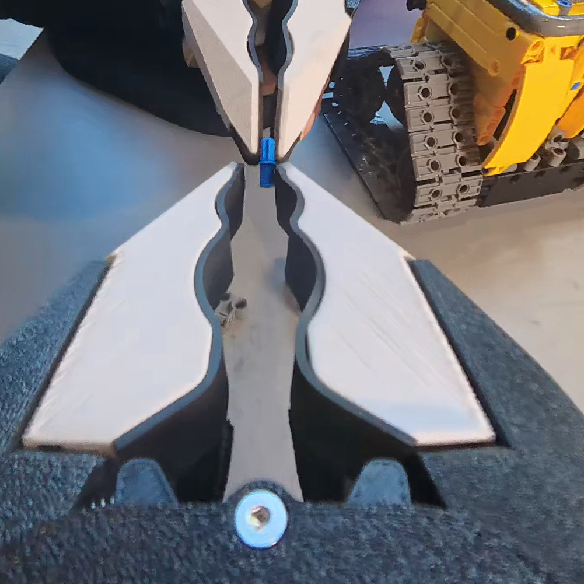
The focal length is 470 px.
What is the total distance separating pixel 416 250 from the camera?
25.2cm

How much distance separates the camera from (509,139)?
8.03 inches

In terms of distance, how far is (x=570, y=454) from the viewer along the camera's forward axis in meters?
0.07

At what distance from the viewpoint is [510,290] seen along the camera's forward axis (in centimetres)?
24.5

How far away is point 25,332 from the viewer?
79mm

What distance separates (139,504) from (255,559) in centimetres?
1.4

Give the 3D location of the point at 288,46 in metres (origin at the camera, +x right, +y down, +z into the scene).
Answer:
(-0.001, -0.087, 0.151)

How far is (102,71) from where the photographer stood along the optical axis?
28.8 cm

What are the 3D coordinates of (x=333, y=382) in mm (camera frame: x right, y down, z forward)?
(6, 12, 75)

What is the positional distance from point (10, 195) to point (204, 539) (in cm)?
24.7

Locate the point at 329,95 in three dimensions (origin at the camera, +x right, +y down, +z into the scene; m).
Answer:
(0.026, -0.140, 0.310)

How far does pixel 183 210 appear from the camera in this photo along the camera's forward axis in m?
0.11

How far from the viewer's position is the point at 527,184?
0.818 feet

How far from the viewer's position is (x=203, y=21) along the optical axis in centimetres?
14.6
